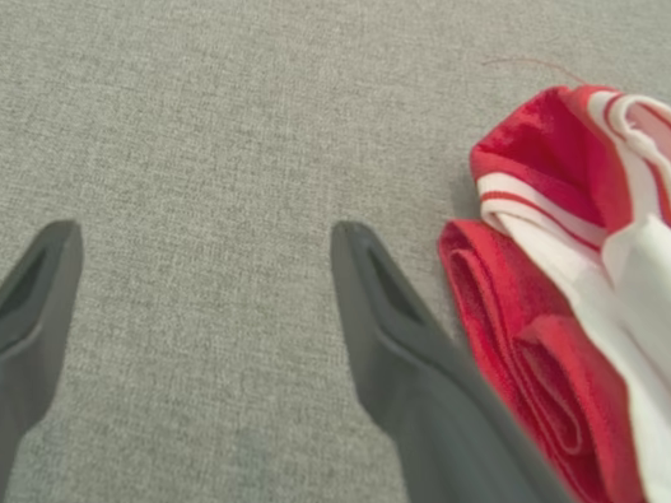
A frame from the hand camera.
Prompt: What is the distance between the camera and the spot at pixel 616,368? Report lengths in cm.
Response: Roughly 15.2 centimeters.

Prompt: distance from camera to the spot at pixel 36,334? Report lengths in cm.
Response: Roughly 7.5 centimeters.

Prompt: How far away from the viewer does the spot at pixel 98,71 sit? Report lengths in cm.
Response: Roughly 19.7 centimeters.

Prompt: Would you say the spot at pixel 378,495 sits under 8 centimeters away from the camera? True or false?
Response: False.

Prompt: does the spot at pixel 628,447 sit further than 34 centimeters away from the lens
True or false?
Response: False.

